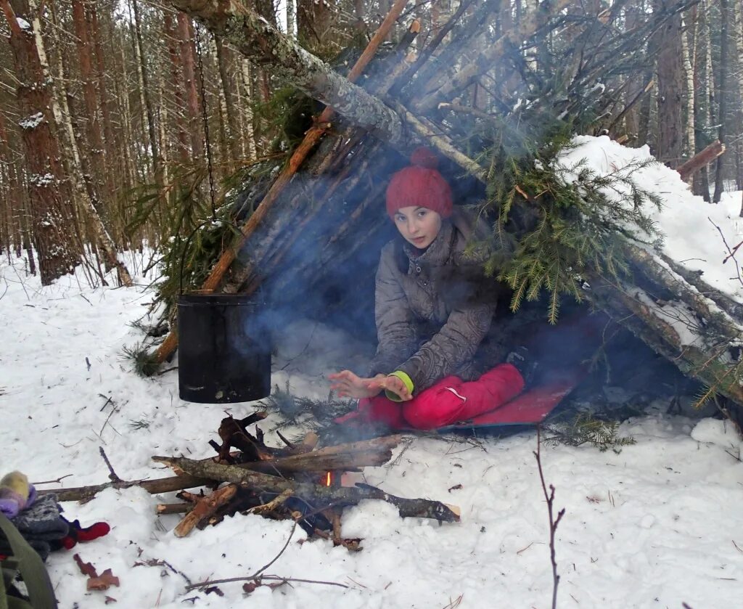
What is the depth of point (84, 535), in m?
1.744
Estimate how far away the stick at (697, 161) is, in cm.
348.4
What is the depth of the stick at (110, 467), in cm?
212.9
